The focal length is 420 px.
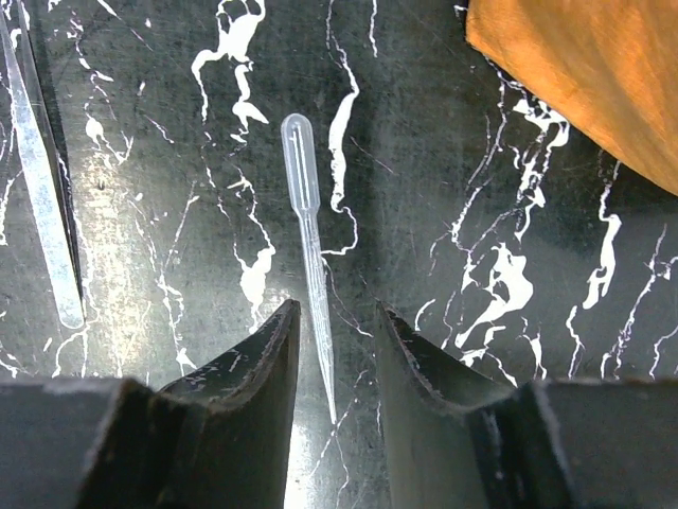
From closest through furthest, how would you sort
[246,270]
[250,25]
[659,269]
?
[250,25], [246,270], [659,269]

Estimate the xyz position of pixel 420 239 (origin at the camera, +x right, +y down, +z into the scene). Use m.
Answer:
(0.036, -0.009, 0.192)

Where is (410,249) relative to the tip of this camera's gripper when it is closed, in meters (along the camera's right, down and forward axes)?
(0.033, -0.024, 0.045)

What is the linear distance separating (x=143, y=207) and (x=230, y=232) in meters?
0.035

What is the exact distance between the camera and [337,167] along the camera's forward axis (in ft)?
0.571

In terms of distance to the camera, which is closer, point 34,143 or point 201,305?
point 34,143

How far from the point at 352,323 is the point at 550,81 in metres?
0.133

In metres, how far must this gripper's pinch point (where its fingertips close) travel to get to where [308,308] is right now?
0.049

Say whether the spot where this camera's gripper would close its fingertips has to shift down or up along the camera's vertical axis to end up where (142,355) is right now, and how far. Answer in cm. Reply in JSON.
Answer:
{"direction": "down", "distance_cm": 2.5}

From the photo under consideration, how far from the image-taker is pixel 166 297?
0.597ft

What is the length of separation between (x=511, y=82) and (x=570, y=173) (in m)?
0.054

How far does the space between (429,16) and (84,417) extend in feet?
0.571

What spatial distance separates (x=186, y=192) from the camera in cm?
16.8

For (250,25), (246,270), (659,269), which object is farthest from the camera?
(659,269)

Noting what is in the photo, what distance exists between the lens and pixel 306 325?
19.9 centimetres

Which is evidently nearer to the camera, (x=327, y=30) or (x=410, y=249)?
(x=327, y=30)

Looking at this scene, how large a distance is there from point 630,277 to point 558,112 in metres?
0.109

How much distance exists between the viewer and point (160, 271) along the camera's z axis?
17.7 centimetres

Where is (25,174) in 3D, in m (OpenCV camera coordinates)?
(-0.120, -0.032, 0.155)

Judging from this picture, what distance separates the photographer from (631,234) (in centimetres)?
21.2

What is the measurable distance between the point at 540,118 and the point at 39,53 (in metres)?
0.197

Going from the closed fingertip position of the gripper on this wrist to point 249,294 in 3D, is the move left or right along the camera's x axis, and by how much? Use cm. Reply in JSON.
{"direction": "left", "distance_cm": 4.1}

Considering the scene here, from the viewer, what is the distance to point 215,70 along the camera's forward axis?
0.504 ft

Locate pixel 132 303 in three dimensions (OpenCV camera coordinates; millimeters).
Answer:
(-92, 20, 180)

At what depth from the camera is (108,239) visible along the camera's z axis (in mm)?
169

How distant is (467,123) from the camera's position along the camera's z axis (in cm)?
17.7

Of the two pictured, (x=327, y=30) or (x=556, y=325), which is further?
(x=556, y=325)
